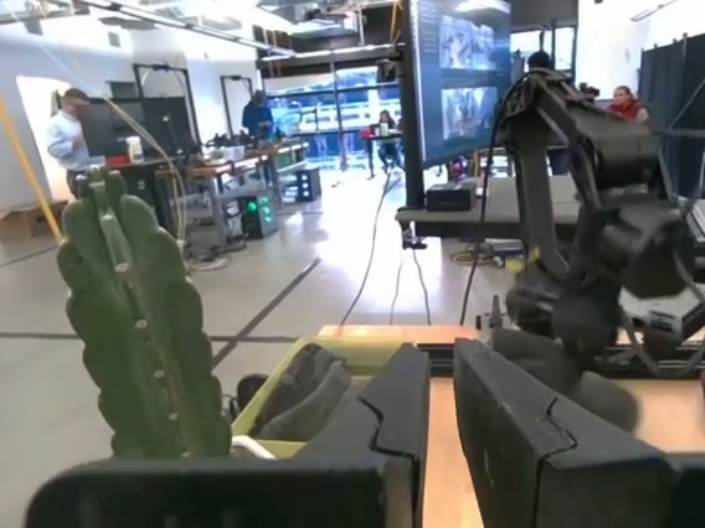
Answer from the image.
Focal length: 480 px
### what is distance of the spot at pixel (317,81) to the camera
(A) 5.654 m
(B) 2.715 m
A

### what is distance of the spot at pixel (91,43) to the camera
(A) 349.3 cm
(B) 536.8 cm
B

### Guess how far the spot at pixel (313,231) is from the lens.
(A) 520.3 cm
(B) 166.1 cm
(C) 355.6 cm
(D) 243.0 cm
A

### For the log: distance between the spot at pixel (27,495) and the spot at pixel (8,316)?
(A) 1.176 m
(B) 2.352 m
B

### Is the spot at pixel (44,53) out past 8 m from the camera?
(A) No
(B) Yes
A

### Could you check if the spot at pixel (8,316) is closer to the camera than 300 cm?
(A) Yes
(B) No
B

